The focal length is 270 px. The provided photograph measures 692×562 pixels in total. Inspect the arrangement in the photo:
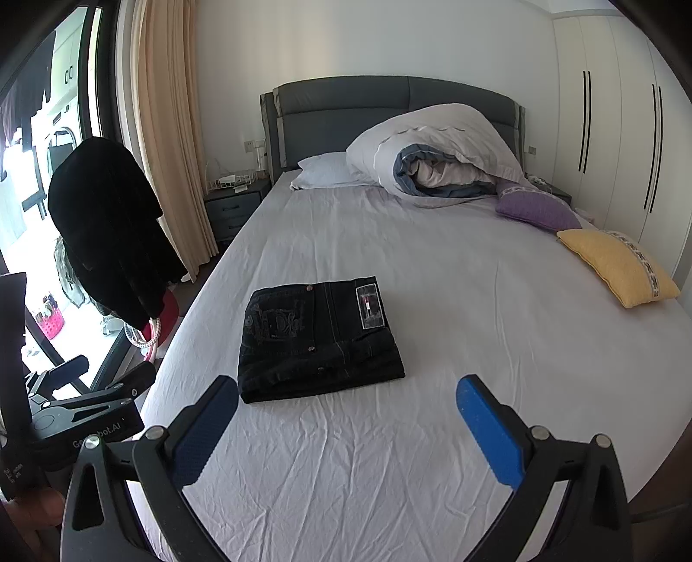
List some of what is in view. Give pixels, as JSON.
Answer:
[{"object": "yellow pillow", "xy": [619, 266]}]

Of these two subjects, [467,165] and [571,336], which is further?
[467,165]

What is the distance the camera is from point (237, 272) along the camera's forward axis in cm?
68.1

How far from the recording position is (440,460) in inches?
11.36

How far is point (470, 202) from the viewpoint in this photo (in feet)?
3.564

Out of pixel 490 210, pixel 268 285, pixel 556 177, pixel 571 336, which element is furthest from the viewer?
pixel 556 177

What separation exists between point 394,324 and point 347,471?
0.286m

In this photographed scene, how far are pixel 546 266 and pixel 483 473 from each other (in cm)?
66.5

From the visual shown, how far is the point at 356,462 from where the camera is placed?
0.976 feet

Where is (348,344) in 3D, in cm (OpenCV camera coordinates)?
(0.3, 7.4, 43.6)

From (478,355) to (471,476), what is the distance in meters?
0.217

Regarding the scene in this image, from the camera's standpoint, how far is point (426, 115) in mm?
1039

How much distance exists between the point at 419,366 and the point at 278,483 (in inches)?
10.93

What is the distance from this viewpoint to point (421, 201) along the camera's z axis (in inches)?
40.24

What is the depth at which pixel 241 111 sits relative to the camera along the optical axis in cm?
195.1

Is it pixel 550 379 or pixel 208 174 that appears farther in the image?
pixel 208 174

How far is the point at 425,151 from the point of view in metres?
0.953

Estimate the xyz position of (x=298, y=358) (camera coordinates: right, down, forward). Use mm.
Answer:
(-77, 93, 416)
